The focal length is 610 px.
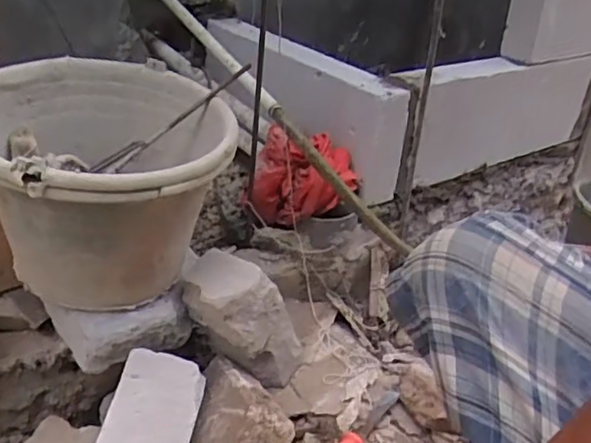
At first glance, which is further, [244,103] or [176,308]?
[244,103]

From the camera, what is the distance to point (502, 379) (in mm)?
491

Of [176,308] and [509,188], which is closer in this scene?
[176,308]

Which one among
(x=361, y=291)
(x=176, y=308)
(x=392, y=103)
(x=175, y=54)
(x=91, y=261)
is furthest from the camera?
(x=175, y=54)

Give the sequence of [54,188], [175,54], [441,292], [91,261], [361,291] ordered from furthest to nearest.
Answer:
[175,54]
[361,291]
[91,261]
[54,188]
[441,292]

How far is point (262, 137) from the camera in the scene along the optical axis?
116.3 centimetres

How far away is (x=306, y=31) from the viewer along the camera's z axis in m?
1.458

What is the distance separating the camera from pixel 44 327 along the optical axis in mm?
794

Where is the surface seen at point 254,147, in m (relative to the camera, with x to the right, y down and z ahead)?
(-0.071, -0.130, 1.077)

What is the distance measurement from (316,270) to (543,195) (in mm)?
655

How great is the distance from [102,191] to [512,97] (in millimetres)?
858

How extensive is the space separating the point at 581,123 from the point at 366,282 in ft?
2.155

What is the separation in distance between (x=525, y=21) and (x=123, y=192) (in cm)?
86.9

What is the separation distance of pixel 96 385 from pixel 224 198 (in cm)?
38.9

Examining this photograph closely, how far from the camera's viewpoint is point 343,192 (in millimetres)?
968

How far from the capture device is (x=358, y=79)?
0.976 metres

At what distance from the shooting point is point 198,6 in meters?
1.260

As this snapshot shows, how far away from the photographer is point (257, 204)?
3.294 feet

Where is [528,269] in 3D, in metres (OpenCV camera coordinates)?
(0.196, 0.040, 0.506)

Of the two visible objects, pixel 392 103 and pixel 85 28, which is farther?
pixel 85 28

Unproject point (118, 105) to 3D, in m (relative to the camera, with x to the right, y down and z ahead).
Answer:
(-0.230, -0.151, 0.804)

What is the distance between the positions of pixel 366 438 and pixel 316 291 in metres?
0.292

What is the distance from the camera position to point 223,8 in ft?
4.227
